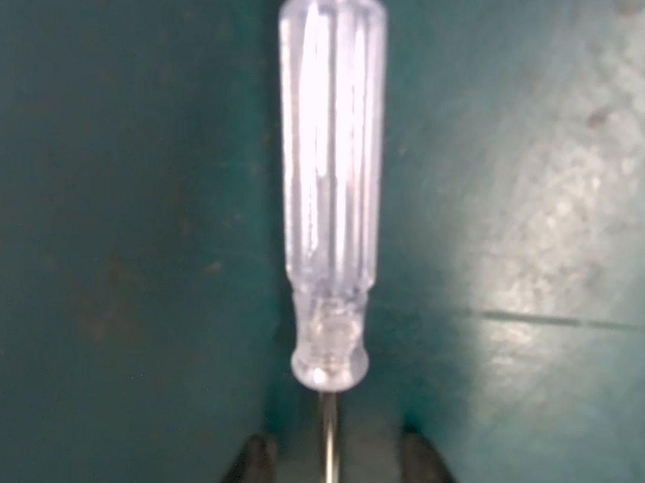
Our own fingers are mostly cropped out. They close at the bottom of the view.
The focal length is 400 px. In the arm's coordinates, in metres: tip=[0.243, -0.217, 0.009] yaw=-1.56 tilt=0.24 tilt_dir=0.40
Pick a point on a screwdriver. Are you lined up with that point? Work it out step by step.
Screwdriver: pixel (335, 149)
Where the gripper would land: (340, 462)
Offset right in the picture ≈ 0.001 m
Offset up in the picture ≈ 0.069 m
Picture right, in the arm's axes = (cos(yaw), sin(yaw)) = (cos(-1.56), sin(-1.56)) = (0.011, -1.000)
Picture up, in the arm's axes = (-sin(yaw), cos(yaw)) = (1.000, 0.011)
Move = offset right × picture right + offset up × picture up = 0.001 × (0.011, -1.000) + 0.069 × (1.000, 0.011) = (0.069, 0.000) m
Goal = tip + move = (0.243, -0.217) + (0.069, 0.000) = (0.312, -0.217) m
Length of the move = √(0.069² + 0.000²) = 0.069 m
Lined up (within 0.02 m)? 0.069 ≥ 0.02, so no
